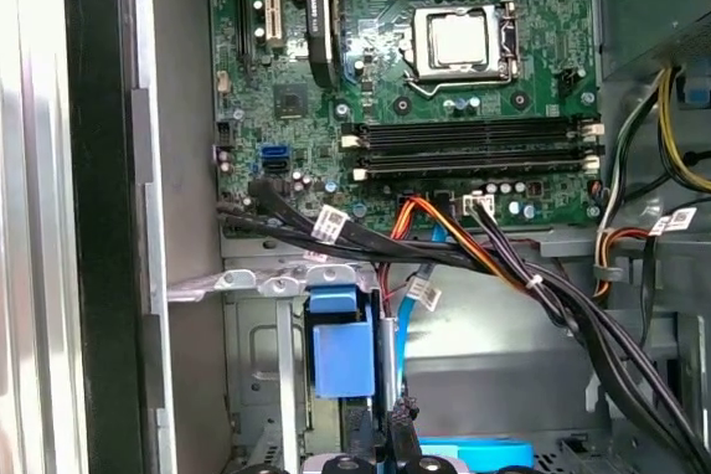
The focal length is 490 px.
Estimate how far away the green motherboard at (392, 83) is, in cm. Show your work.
Physical size ≈ 24.3 cm
Opposite edges: (215, 83), (596, 83)
Size in pixels = 596 - 215 = 381 px
Distance from the camera = focal length · physical size / size in pixels = 490 · 24.3 / 381 = 31.3 cm
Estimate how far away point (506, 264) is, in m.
0.261
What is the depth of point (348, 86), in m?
0.314
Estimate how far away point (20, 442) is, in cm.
33.9
